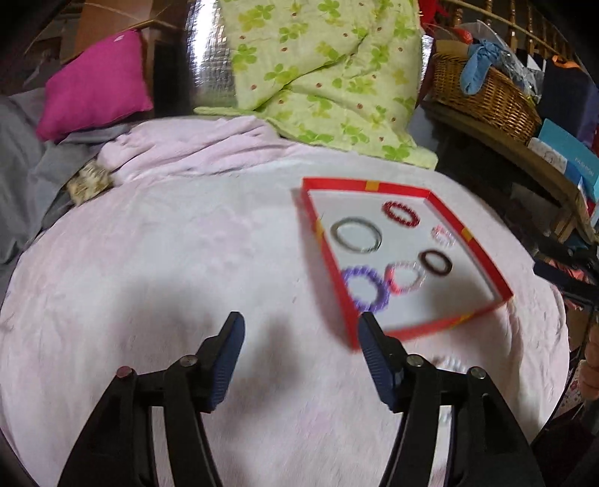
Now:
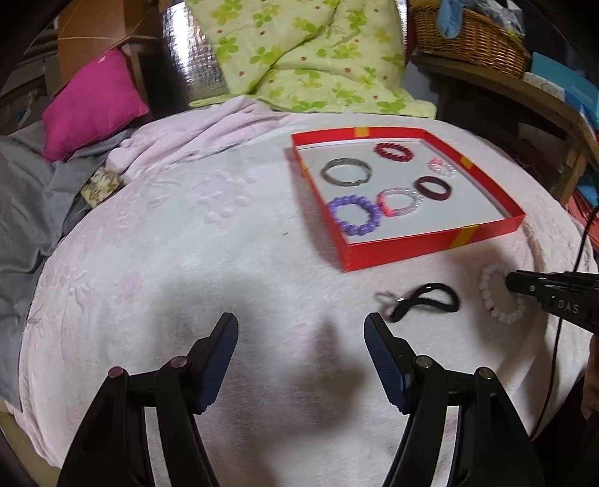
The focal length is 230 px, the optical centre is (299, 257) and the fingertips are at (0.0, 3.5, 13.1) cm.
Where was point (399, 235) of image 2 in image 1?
[405, 319]
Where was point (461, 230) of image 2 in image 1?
[460, 319]
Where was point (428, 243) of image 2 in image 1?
[430, 330]
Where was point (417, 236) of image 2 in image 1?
[421, 322]
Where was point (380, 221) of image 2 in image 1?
[389, 300]
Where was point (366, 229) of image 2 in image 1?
[376, 308]
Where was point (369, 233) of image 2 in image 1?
[377, 313]
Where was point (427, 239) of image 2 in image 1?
[431, 328]
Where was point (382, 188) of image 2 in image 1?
[391, 260]
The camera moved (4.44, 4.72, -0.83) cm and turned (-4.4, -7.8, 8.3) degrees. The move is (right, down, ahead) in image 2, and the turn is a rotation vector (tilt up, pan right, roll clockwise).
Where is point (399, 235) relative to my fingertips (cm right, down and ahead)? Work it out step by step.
In image 1: (405, 319)
Lens distortion: too large to triangulate
Depth ≈ 20.7 cm
Right of the camera ≈ 9.7 cm
Down from the camera ≈ -2.1 cm
Offset = (right, down, depth) − fingertips = (9.7, -2.1, 20.7) − (0.0, 3.5, 13.1) = (9.7, -5.6, 7.6) cm
Would the fingertips close on that exact spot? no
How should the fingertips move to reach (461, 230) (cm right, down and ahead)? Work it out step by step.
In image 1: (460, 319)
Lens distortion: too large to triangulate
Depth ≈ 17.2 cm
Right of the camera ≈ 14.9 cm
Down from the camera ≈ -2.4 cm
Offset = (right, down, depth) − fingertips = (14.9, -2.4, 17.2) − (0.0, 3.5, 13.1) = (14.9, -5.9, 4.1) cm
Would the fingertips close on that exact spot? no
